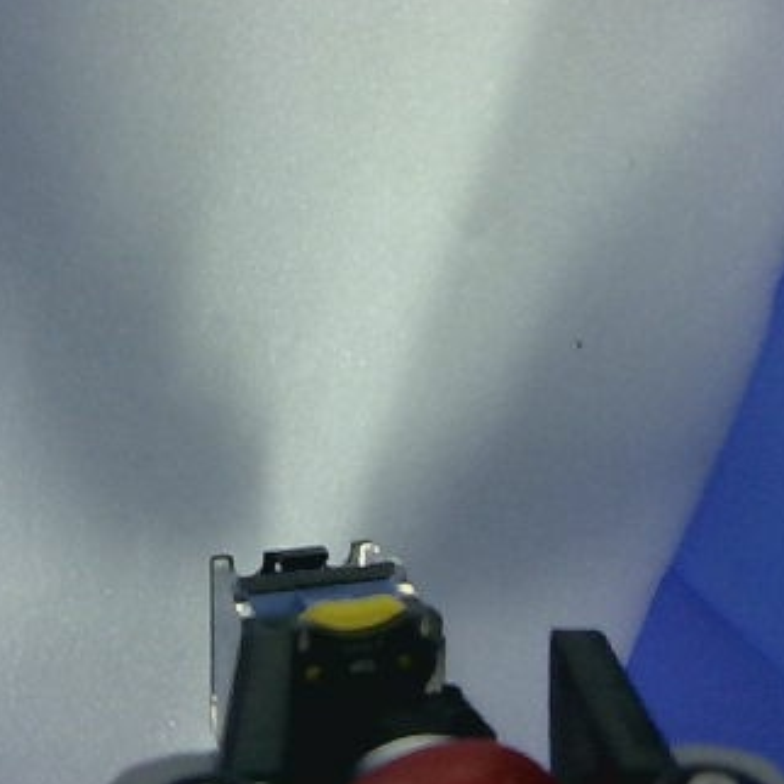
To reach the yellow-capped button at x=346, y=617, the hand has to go left.
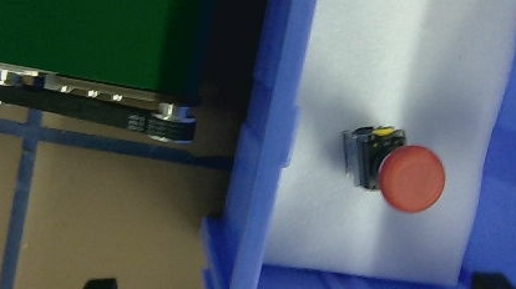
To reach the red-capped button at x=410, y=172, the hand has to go right.
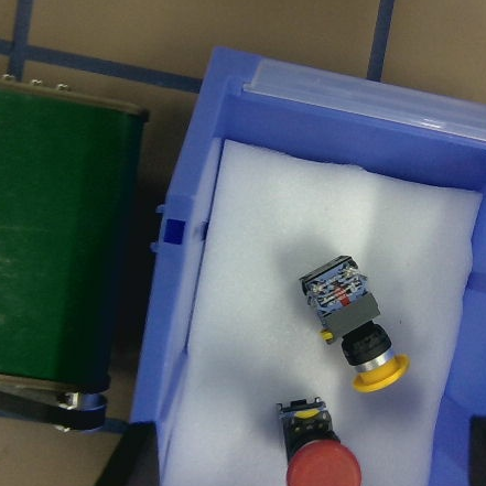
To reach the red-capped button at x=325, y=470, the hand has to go right.
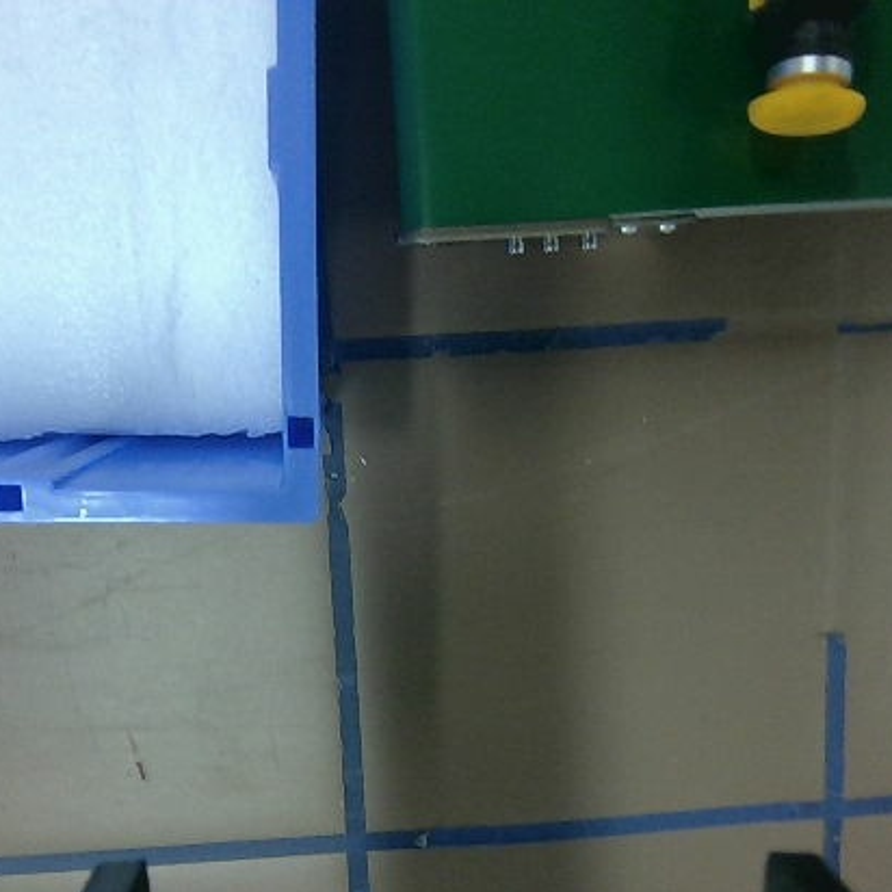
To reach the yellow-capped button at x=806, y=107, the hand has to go right.
